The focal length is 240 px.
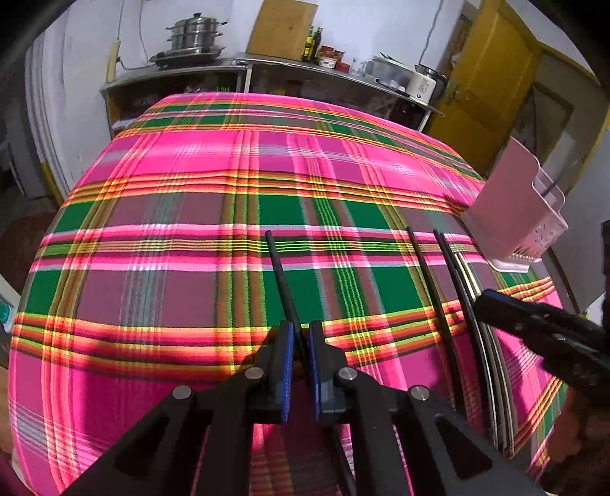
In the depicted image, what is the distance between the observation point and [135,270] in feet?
0.40

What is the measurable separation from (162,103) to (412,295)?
502 millimetres

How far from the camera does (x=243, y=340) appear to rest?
0.392ft

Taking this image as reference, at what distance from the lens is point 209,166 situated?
0.20 metres

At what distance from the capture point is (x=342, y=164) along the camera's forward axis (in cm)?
24.8

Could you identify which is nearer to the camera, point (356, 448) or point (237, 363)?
point (356, 448)

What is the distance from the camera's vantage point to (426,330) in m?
0.15

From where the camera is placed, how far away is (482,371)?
0.14 metres

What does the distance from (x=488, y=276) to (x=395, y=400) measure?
22.6cm

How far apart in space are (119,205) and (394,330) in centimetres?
23.4

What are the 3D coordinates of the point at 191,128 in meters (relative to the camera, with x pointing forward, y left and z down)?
(0.241, 0.143, -0.179)

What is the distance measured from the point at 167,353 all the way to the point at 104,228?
0.378ft

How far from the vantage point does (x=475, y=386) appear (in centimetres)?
12.7

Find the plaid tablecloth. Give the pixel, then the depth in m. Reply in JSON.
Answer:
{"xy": [171, 198], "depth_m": 0.164}

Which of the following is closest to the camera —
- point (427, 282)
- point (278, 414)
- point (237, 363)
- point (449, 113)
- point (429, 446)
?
point (429, 446)

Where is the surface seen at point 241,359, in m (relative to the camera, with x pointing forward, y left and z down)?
(0.113, 0.032, 0.048)

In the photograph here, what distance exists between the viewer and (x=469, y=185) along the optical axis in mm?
353
